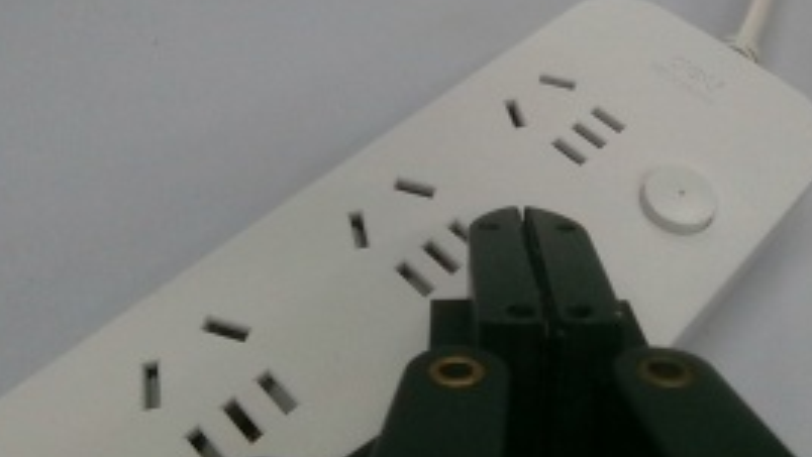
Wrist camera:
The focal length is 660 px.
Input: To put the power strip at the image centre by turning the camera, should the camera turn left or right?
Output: right
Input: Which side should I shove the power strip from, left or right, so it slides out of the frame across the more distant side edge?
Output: right
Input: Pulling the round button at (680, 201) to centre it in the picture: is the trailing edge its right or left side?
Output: right
